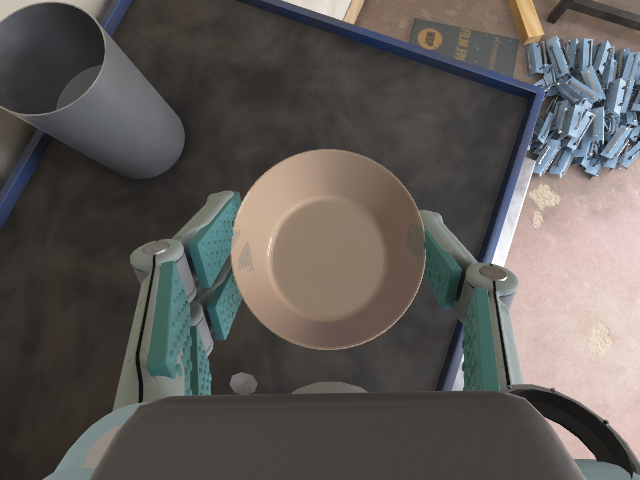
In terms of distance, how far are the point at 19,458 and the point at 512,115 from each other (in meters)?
0.560

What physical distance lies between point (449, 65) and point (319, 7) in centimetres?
84.7

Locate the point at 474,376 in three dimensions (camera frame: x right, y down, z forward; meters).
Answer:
(0.035, 0.031, 0.068)

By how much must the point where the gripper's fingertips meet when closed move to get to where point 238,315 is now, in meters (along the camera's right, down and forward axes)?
(-0.079, 0.068, 0.142)

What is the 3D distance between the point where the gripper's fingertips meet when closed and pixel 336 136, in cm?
20.1

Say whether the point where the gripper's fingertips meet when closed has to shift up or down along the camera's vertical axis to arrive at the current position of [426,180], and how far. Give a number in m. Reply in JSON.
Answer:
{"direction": "up", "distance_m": 0.061}

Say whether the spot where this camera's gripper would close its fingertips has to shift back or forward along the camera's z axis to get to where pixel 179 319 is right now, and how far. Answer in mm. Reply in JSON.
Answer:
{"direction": "back", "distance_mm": 62}

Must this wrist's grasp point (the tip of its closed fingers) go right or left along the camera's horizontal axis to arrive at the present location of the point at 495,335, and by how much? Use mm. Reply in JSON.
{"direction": "right", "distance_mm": 40}

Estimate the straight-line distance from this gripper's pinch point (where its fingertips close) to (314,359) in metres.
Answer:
0.172

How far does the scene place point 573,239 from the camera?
4.078ft

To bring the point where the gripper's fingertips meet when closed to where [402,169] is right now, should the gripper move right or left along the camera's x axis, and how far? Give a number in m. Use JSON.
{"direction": "right", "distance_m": 0.079}

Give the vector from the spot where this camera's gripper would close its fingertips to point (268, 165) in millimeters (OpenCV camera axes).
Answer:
(-55, -77, 165)

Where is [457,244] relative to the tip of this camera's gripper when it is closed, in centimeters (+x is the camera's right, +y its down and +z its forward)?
(4.9, -0.1, -2.1)

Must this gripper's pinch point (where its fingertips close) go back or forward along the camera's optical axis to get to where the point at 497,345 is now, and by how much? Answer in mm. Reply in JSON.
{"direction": "back", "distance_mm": 62}

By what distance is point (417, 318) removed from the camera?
272mm

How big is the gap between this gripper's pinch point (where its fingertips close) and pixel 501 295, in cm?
6.9

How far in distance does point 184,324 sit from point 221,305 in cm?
3.3

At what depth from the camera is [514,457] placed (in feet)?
0.058

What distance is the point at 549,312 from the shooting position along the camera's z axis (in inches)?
47.15

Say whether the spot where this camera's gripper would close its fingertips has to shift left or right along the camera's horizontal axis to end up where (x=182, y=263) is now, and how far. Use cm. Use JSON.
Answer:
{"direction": "left", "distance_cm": 4.6}
